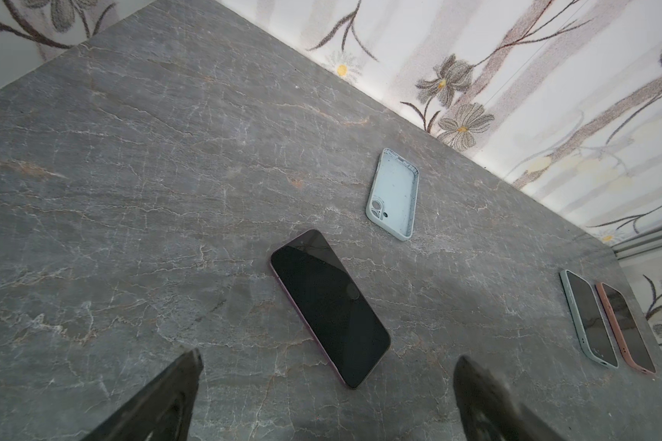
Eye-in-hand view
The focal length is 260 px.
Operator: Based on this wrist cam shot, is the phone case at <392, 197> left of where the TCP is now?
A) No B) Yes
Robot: A) No
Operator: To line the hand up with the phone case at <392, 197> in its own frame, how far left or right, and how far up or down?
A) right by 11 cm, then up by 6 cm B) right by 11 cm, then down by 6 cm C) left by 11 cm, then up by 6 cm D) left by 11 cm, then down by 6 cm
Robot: B) right by 11 cm, then down by 6 cm
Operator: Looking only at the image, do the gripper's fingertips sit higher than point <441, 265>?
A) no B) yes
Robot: A) no
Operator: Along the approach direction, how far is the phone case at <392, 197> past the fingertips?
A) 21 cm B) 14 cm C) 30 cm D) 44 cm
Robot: C) 30 cm
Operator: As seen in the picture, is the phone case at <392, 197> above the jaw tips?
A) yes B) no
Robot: A) yes
